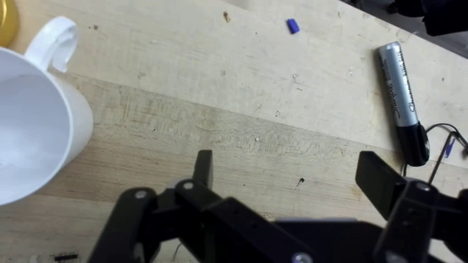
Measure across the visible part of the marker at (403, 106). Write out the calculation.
True span ≈ 14.2 cm
Edges: (385, 45), (421, 165)
Apparent span = √((421 - 385)² + (165 - 45)²) = 125 px
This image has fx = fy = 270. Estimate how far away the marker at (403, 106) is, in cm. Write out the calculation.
Distance = focal length × true span / apparent span = 270 × 14.2 / 125 = 30.7 cm
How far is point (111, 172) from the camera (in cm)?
21.3
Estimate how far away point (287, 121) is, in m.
0.262
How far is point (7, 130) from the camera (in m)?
0.183
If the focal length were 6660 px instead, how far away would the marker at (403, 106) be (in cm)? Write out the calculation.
Distance = focal length × true span / apparent span = 6660 × 14.2 / 125 = 756.6 cm
